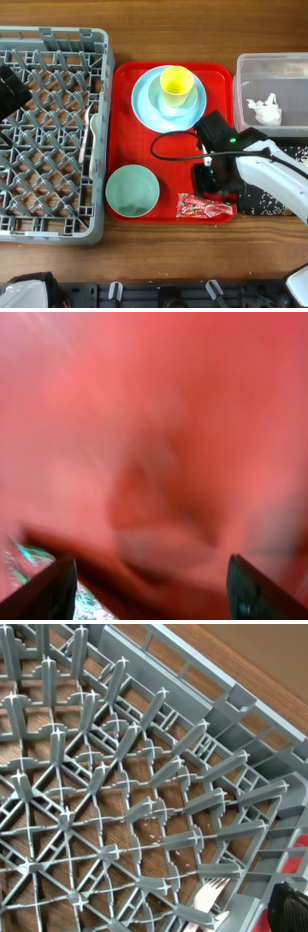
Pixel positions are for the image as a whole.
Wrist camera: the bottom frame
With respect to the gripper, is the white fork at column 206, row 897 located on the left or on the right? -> right
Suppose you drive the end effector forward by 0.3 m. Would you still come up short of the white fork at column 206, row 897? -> No.
